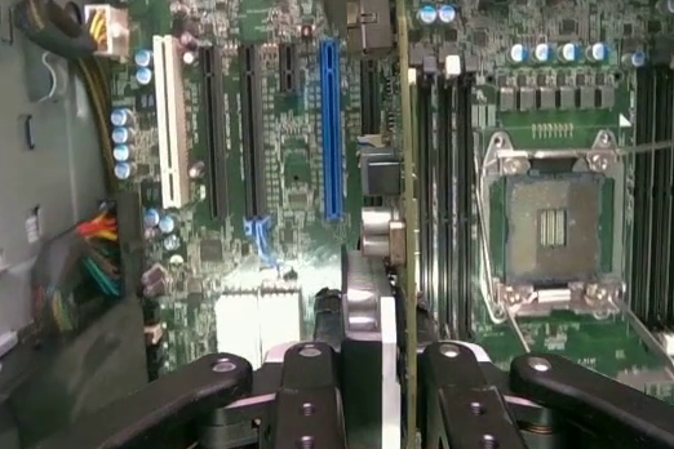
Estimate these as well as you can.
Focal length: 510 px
If this photo were printed and then turned round through a half circle, which side would the bare CPU socket be on, left or right? Return JSON. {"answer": "left"}
Does the part of the motherboard located at (551, 31) fall inside the left half of the frame? Return JSON. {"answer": "no"}
Which way, left or right, should the robot turn its wrist to bring the motherboard located at (551, 31) to the middle of the picture? Return JSON. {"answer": "right"}
Pushing the bare CPU socket leftward: does that bring it nearer the image centre? Return JSON. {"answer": "yes"}
